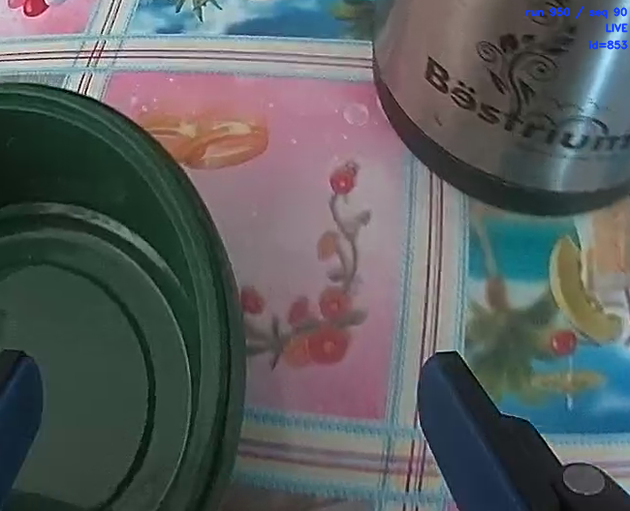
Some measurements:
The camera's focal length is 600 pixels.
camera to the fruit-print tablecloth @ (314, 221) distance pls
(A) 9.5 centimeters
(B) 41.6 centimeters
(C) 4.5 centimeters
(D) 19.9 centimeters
D
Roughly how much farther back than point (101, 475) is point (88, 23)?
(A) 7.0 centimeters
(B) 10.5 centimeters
A
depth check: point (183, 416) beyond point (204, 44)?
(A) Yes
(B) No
B
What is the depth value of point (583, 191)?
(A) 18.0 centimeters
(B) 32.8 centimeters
A
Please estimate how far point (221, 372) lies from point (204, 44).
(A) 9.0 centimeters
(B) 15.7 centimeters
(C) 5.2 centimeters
B
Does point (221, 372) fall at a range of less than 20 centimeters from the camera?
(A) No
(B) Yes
B
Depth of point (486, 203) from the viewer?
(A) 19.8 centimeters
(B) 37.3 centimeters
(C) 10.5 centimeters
A
